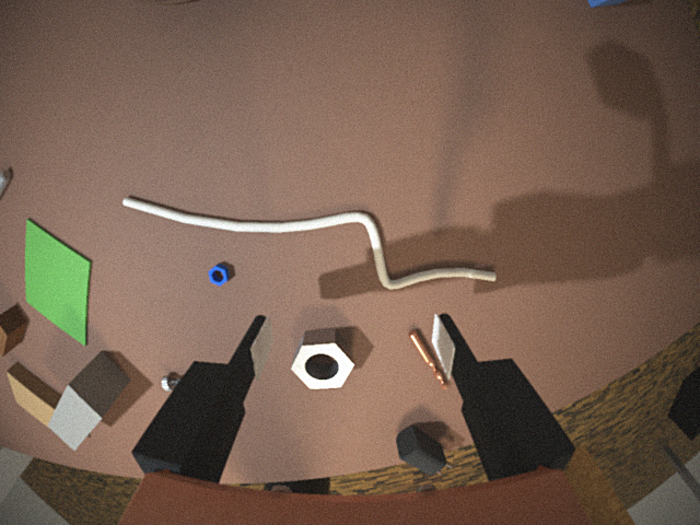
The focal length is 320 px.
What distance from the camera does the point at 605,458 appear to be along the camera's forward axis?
1.41 meters

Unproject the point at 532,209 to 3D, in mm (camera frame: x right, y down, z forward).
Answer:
(132, -38, 203)

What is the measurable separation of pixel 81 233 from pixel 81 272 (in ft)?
0.11

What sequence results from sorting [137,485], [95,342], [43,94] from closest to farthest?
[43,94], [95,342], [137,485]

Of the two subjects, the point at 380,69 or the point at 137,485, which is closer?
the point at 380,69

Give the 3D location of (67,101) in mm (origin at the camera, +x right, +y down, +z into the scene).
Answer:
(-228, -130, 161)

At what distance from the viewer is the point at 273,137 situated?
18.4 cm

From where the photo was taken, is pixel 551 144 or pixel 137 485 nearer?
pixel 551 144

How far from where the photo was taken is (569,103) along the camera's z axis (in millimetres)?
177

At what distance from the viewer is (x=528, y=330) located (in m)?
0.24

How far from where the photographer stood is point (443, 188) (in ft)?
0.65

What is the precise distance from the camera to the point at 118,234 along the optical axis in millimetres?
199

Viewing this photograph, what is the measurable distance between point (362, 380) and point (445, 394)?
0.252 feet

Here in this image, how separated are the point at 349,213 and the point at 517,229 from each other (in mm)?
122

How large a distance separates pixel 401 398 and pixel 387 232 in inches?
5.71

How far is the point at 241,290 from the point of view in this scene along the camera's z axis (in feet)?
0.71

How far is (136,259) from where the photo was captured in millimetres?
206
